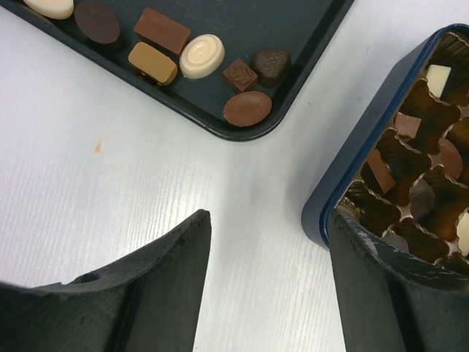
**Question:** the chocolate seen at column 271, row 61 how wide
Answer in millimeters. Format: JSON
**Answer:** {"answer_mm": 28}

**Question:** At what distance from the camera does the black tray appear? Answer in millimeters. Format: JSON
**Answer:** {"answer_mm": 256}

